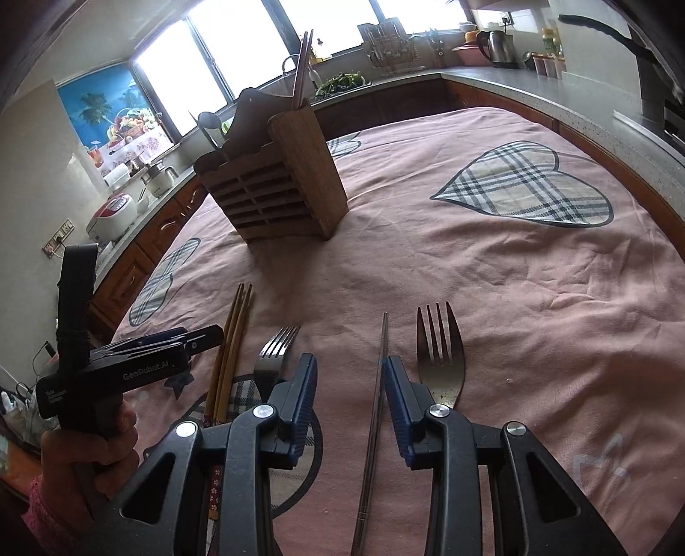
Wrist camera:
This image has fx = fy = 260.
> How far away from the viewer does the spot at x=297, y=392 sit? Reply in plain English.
87 millimeters or so.
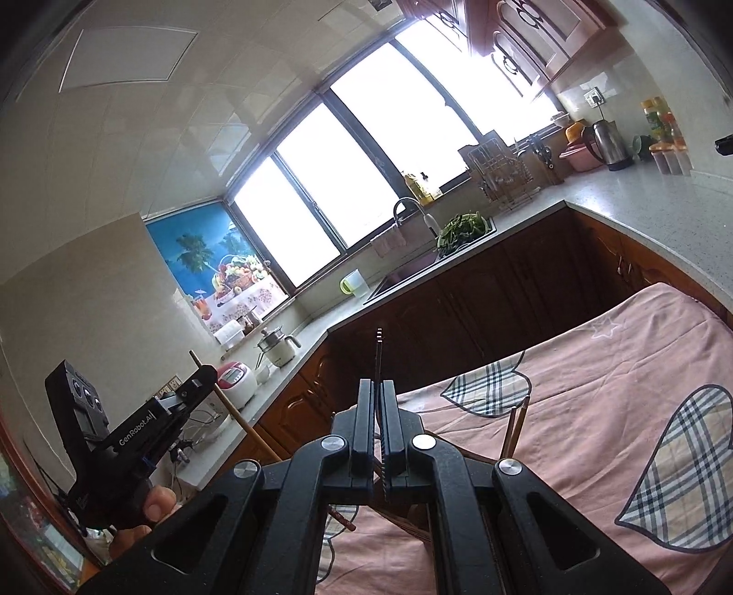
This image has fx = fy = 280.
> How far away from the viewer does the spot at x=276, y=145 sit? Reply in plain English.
1922 millimeters or so.
